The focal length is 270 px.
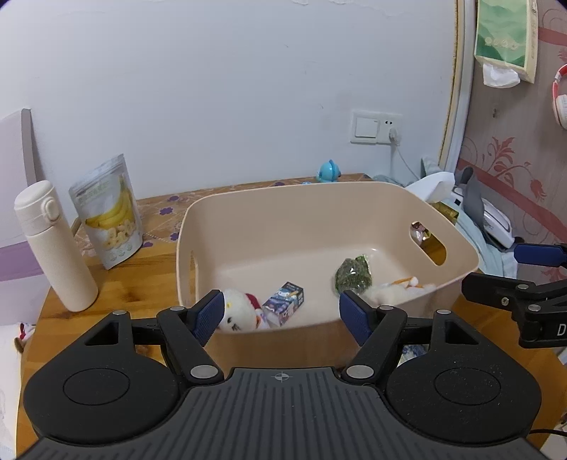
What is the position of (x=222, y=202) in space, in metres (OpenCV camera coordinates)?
(-0.074, -0.037, 0.321)

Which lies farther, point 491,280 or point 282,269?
point 282,269

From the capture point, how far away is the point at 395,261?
38.2 cm

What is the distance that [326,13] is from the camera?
446mm

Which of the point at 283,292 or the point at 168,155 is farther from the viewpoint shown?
the point at 168,155

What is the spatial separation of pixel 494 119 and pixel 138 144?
970mm

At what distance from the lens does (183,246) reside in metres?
0.239

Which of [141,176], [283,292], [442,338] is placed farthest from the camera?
[141,176]

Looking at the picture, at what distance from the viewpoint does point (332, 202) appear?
14.22 inches

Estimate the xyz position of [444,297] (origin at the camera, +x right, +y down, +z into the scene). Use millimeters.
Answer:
(152, 61, 208)

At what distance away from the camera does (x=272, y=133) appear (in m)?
0.586

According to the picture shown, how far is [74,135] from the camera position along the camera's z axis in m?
0.422

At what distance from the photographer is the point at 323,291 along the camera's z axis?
1.133 feet

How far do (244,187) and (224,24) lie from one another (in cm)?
38.2

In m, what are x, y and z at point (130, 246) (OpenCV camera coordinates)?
(-0.250, 0.023, 0.387)

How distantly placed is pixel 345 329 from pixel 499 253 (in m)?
0.595

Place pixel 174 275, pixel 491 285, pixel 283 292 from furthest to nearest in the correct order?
pixel 174 275 → pixel 283 292 → pixel 491 285

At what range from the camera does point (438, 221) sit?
0.962 feet

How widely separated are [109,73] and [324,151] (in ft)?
1.803

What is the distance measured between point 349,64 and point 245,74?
0.848 feet

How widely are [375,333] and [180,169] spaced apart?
57.4 centimetres

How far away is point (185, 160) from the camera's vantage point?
553 millimetres

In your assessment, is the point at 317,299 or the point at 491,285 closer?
the point at 491,285
